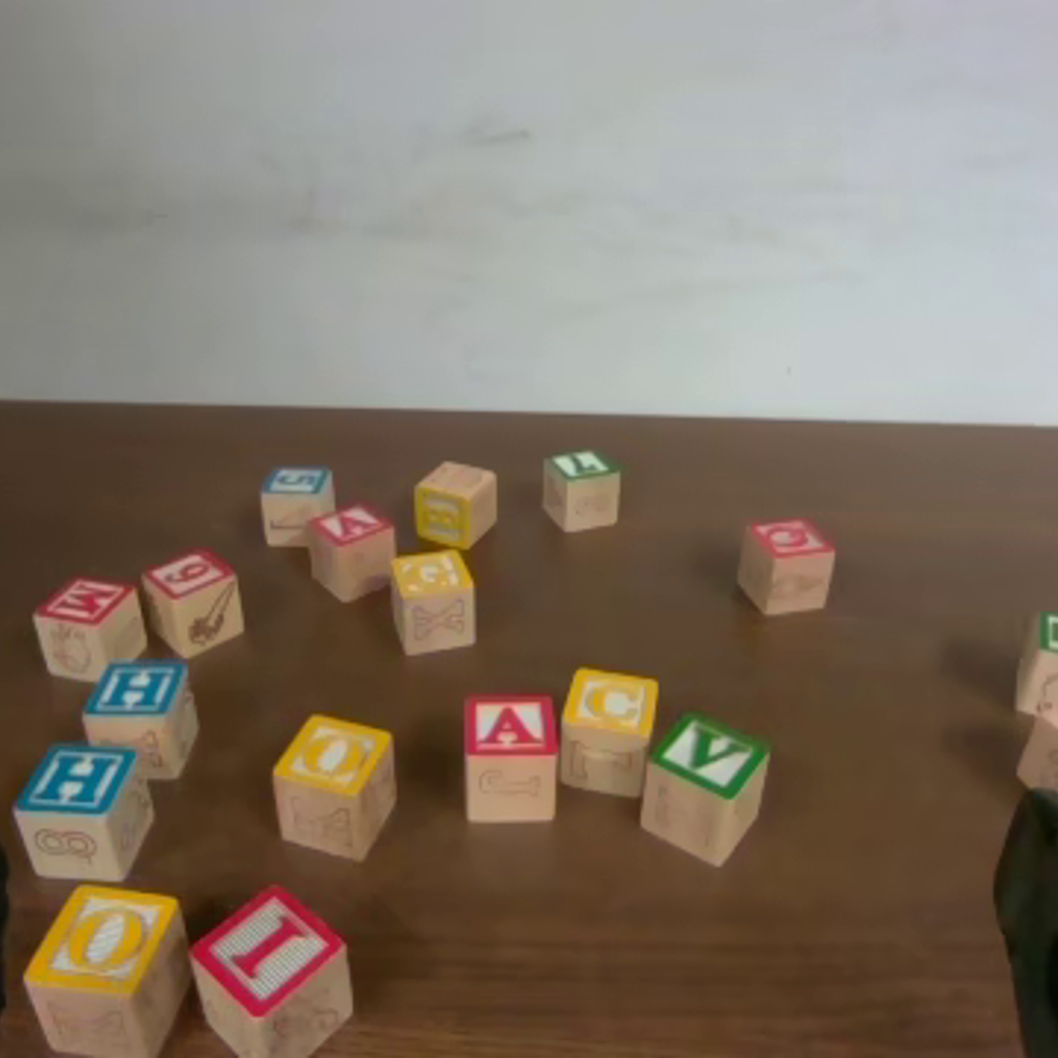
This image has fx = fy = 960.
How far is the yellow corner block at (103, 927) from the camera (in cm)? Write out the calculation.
Real span ≈ 2.8 cm
Edge pixels: (95, 992), (109, 890)
Span in the image = √((109 - 95)² + (992 - 890)²) = 103 px
Depth = focal length × real span / span in the image = 960 × 2.8 / 103 = 26.1 cm
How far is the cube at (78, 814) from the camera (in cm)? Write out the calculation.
Real span ≈ 4.2 cm
Edge pixels: (16, 814), (151, 814)
Span in the image = 151 - 16 = 135 px
Depth = focal length × real span / span in the image = 960 × 4.2 / 135 = 29.9 cm
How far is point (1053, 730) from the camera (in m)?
0.319
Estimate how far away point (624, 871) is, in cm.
30.6
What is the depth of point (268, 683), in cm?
39.1
